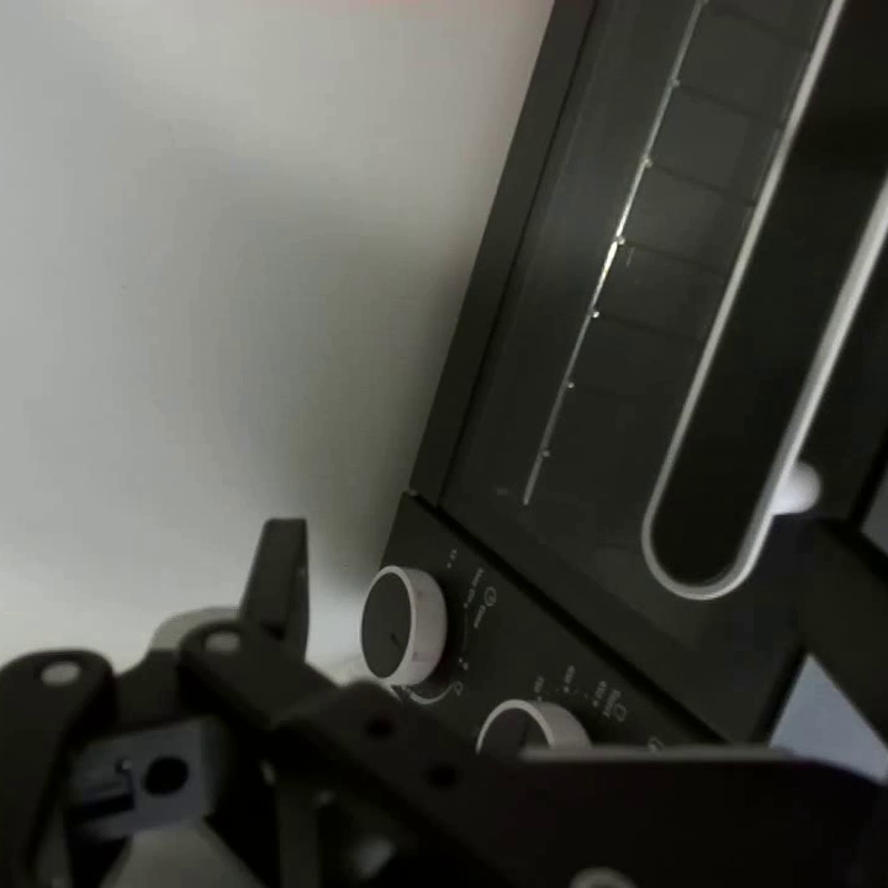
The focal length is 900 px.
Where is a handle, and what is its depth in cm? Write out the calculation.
Pixel: (886, 57)
Opposite edges: (737, 264), (857, 308)
Size in the image = sqrt((857 - 737)^2 + (308 - 264)^2) = 128 px
Physical size ≈ 2.5 cm
Distance = focal length * physical size / size in the image = 900 * 2.5 / 128 = 17.6 cm
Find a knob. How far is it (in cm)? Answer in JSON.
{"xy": [403, 612], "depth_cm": 32.1}
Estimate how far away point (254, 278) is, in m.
0.344
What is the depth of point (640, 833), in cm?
8.1
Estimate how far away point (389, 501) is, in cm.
39.0
